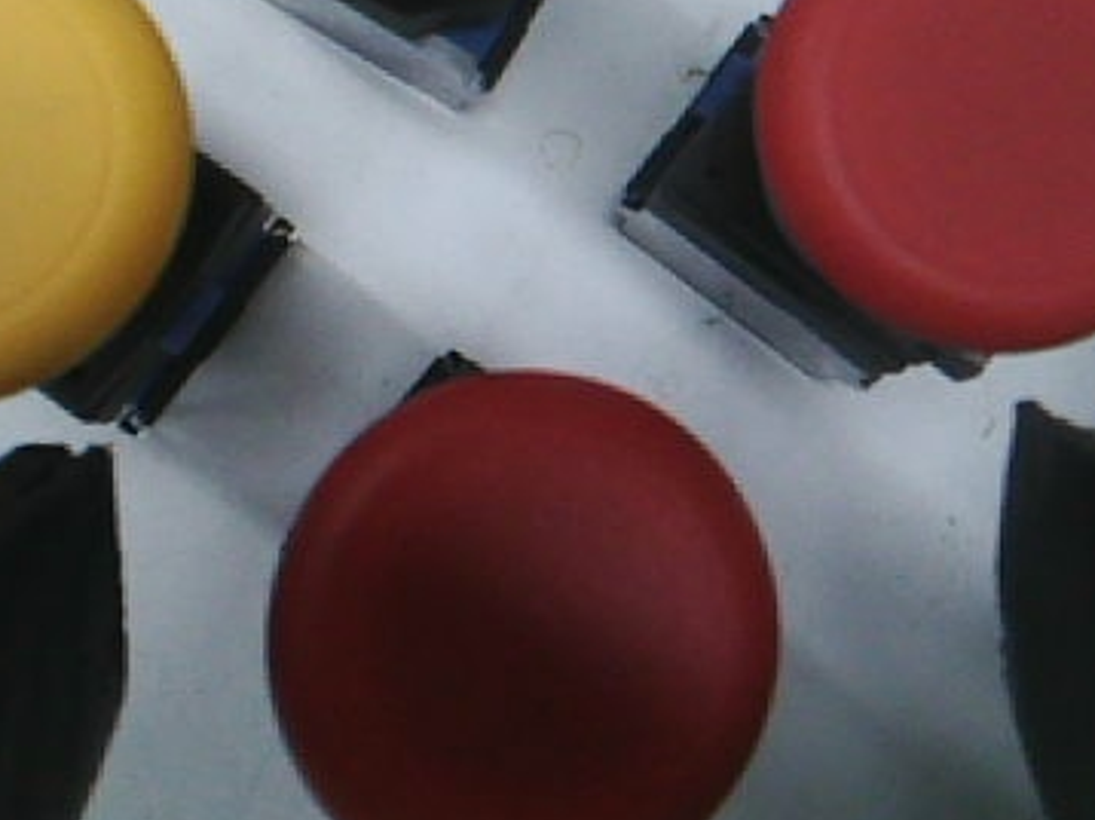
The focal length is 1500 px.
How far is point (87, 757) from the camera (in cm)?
10.6
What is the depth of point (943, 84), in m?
0.119
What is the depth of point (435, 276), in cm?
18.9
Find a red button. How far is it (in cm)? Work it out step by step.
Position in the image: (524, 616)
Opposite edges: (270, 637), (775, 637)
Size in pixels = 775 − 270 = 505 px
True size ≈ 3.8 cm
Distance = focal length × true size ÷ size in pixels = 1500 × 3.8 ÷ 505 = 11.3 cm
